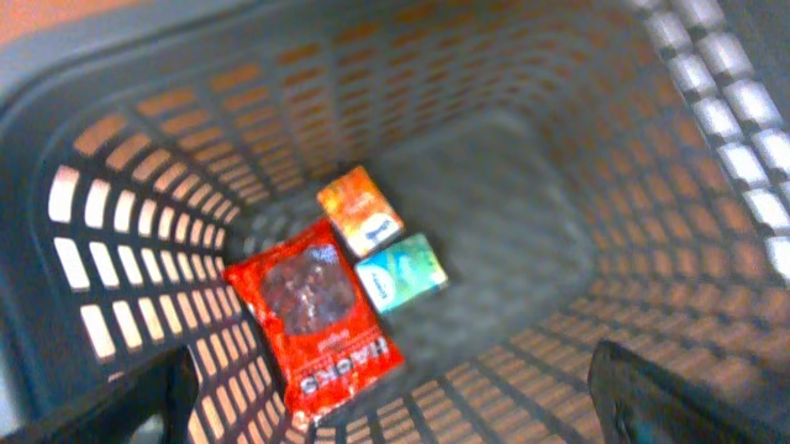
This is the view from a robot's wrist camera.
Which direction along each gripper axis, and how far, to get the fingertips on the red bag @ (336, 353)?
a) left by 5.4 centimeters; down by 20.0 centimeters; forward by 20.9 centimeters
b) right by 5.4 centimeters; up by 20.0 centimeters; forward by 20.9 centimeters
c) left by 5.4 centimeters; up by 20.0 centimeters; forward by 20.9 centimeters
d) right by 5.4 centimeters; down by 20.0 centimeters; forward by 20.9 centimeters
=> a)
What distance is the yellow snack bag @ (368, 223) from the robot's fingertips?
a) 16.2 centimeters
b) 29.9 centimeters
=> b)
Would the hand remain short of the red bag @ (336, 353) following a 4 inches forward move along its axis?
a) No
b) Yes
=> b)
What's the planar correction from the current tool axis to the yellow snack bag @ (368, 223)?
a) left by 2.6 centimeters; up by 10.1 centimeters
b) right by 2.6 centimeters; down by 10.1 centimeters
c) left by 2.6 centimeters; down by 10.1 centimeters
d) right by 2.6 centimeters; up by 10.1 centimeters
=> c)
